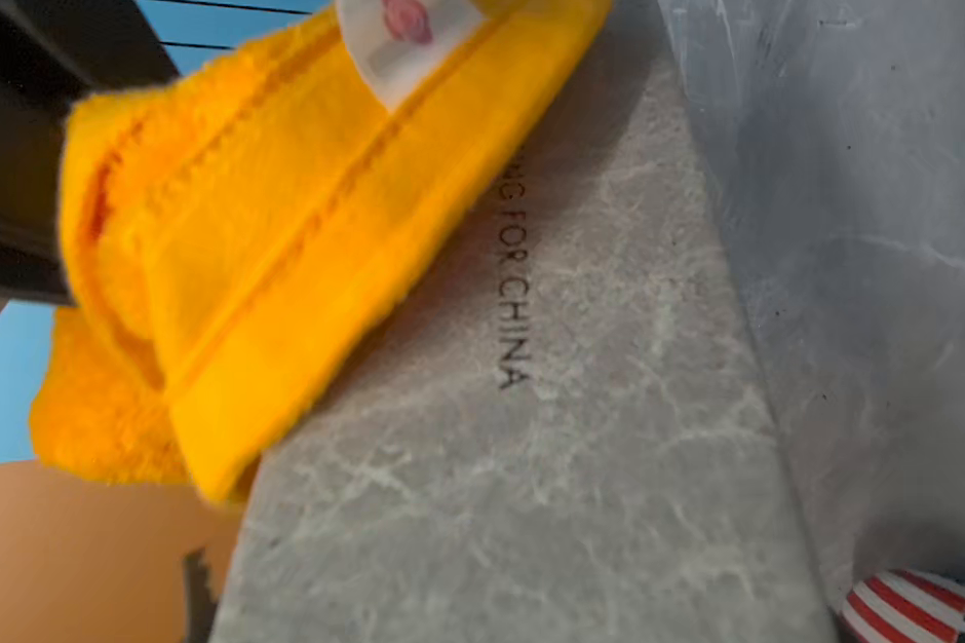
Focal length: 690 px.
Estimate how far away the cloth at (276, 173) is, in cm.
9.6
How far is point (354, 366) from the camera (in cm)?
9.6
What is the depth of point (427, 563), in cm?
7.7
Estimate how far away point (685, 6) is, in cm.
32.9
